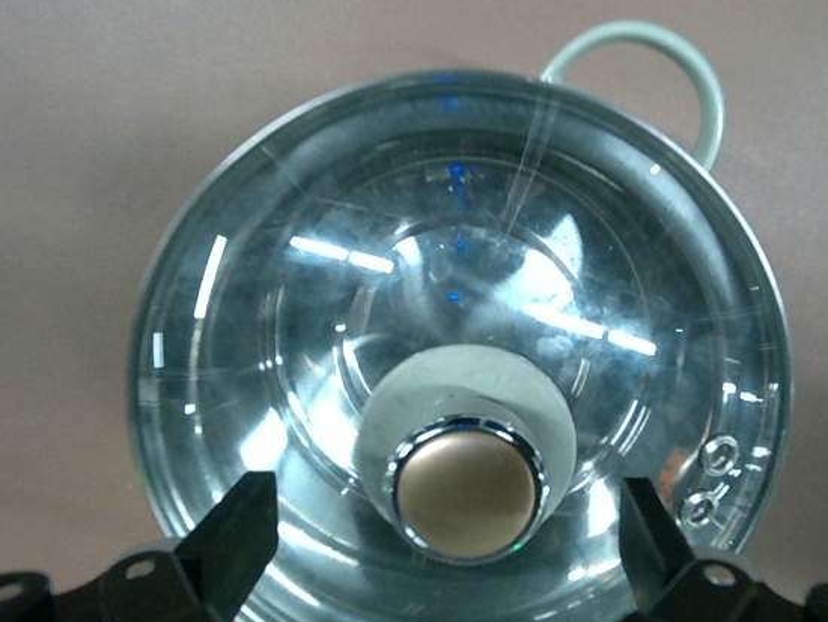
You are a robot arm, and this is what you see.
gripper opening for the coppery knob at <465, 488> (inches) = 1.4
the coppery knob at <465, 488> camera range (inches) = 6.0
